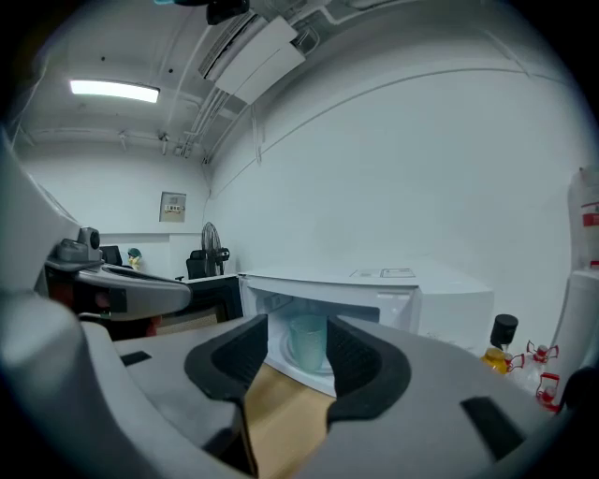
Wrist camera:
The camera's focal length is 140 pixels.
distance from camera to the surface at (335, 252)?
It's 865 millimeters away.
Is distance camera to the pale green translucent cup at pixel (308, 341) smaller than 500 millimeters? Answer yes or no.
Yes
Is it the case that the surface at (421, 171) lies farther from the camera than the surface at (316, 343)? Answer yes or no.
Yes
